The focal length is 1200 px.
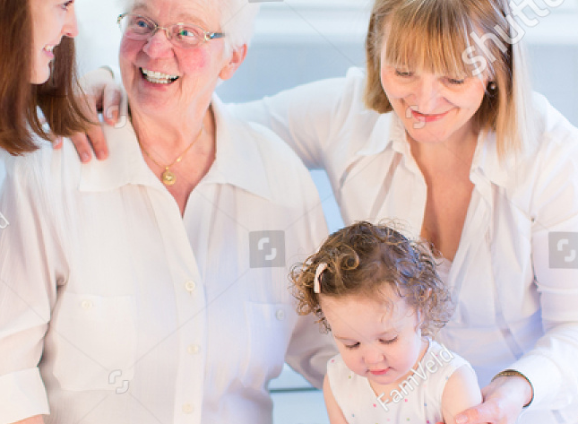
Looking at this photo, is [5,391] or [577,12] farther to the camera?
[577,12]

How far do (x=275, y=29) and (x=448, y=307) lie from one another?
1.09 meters

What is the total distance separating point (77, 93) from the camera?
1553mm

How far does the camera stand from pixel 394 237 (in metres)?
1.40

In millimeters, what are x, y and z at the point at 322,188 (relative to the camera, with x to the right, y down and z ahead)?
(80, -55, 2914)

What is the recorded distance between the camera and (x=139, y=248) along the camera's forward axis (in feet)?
5.13

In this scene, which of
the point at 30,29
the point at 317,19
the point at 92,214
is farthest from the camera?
the point at 317,19

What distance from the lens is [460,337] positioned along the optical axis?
5.55 ft

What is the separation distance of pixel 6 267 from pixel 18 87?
0.28m

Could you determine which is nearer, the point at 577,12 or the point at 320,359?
the point at 320,359

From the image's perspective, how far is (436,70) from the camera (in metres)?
1.47

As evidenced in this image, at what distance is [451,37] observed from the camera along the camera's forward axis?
57.5 inches

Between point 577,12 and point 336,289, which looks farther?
point 577,12

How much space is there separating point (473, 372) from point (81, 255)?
0.52 metres

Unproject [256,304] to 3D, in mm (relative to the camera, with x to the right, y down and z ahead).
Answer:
(-43, 124, 1603)

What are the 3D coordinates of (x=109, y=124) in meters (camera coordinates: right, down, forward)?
(-0.24, -0.11, 1.58)

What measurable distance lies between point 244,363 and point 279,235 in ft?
0.59

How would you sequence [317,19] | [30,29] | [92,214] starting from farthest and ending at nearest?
[317,19], [92,214], [30,29]

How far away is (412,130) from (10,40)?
0.52 m

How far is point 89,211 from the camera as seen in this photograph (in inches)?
60.9

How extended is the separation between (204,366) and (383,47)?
0.47 metres

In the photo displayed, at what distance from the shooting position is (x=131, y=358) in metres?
1.54

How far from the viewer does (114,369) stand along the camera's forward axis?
154 cm
